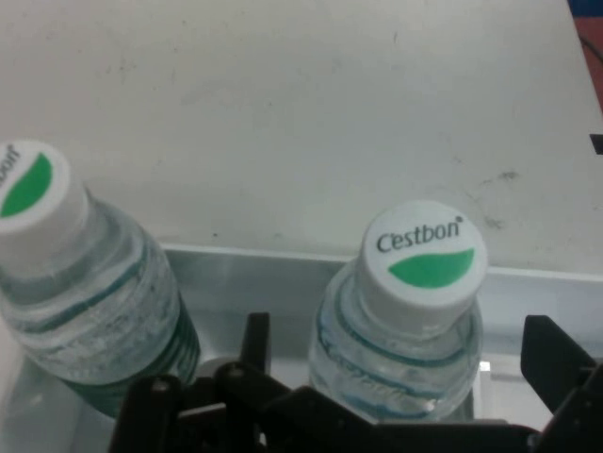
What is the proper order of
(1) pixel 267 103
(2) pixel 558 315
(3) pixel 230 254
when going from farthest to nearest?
(1) pixel 267 103
(2) pixel 558 315
(3) pixel 230 254

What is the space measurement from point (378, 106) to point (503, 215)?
118 mm

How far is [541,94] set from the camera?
417mm

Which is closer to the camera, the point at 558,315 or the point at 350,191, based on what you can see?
the point at 558,315

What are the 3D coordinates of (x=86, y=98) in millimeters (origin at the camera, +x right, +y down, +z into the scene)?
(-158, -93, 420)

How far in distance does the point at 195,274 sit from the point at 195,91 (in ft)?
0.611

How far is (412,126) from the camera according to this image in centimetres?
40.4

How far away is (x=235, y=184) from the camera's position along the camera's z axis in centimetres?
38.2

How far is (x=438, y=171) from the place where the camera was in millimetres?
386

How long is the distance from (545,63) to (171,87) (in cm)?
28.1

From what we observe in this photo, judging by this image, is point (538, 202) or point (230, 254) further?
point (538, 202)

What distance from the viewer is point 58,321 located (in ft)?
0.561

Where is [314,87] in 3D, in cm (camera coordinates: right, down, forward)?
(0.9, -10.3, 42.3)

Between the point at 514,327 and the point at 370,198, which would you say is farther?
the point at 370,198

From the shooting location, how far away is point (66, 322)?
172 millimetres

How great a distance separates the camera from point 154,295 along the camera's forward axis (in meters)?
0.195

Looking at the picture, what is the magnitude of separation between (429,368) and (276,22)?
35.6 cm

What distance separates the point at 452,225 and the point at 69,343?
12.3 cm

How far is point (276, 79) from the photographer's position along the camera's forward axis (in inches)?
16.80

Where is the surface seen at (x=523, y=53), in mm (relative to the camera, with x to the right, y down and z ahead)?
(168, -131, 438)

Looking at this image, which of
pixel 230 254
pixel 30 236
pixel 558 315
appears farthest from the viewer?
pixel 558 315

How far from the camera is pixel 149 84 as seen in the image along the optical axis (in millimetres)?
426

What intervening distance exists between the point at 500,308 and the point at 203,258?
0.506 ft
